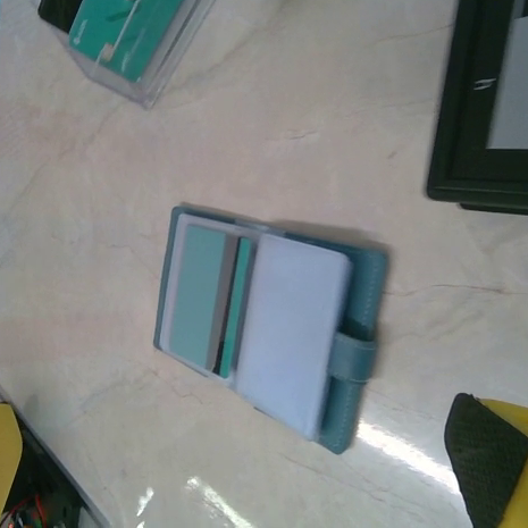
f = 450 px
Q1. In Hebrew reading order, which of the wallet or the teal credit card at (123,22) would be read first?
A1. The wallet

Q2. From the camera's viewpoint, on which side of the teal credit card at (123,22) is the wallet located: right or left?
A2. Right

